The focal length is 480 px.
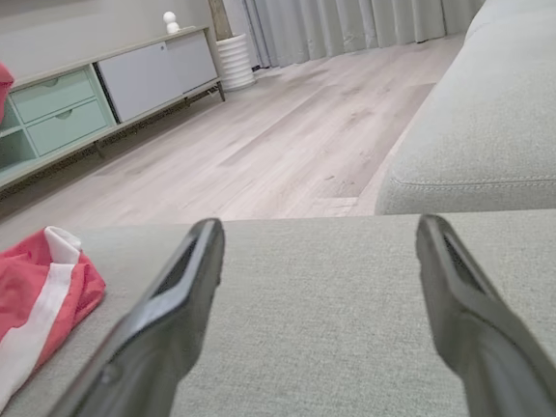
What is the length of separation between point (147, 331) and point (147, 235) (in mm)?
469

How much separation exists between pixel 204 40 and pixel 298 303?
2946mm

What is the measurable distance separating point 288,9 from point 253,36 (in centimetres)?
39.9

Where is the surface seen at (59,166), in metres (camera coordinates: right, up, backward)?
(-1.165, 0.225, -2.616)

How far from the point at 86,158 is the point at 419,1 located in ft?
8.100

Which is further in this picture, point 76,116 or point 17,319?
point 76,116

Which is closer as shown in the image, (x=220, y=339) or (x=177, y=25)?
(x=220, y=339)

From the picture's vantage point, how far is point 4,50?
230.1 centimetres

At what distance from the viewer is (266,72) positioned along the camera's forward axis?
12.581ft

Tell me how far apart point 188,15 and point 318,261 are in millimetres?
3411

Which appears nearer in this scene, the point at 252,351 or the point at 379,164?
the point at 252,351

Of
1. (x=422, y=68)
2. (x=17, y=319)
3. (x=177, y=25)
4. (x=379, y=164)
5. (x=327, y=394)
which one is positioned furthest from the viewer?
(x=177, y=25)

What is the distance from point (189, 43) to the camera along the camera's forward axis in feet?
9.409

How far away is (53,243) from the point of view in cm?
44.2

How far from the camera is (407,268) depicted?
32.1 cm

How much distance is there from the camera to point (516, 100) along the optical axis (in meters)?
0.610

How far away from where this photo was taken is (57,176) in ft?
8.148

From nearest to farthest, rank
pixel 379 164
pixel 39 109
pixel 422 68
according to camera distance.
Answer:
pixel 379 164 → pixel 39 109 → pixel 422 68

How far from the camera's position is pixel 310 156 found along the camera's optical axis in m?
1.736

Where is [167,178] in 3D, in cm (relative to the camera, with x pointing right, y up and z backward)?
(-44.8, 12.4, -197.2)

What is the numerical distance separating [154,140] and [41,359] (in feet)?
7.873

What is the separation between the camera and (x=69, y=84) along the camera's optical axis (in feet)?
7.281

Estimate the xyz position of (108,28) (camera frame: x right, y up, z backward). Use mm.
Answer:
(-991, 1057, -2823)
